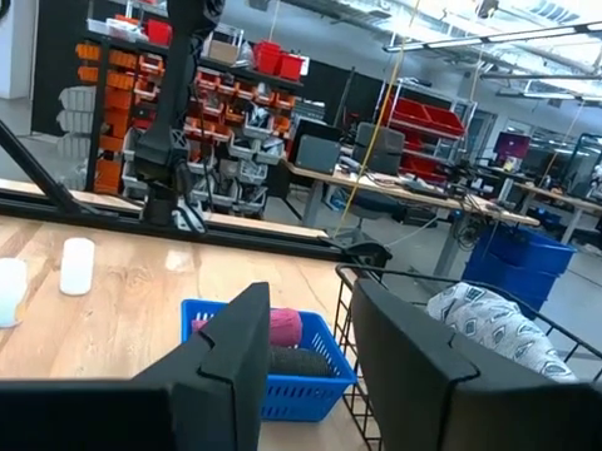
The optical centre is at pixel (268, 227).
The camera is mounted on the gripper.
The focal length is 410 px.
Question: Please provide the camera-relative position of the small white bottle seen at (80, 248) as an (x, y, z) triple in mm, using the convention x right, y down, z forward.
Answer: (-223, 24, 466)

